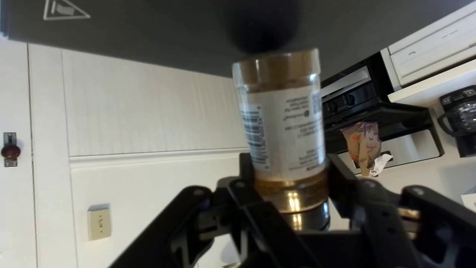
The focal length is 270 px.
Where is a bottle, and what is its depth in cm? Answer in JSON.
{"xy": [276, 83], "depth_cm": 12.4}
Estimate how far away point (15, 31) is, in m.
0.110
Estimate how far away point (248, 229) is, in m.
0.097
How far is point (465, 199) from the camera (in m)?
1.403
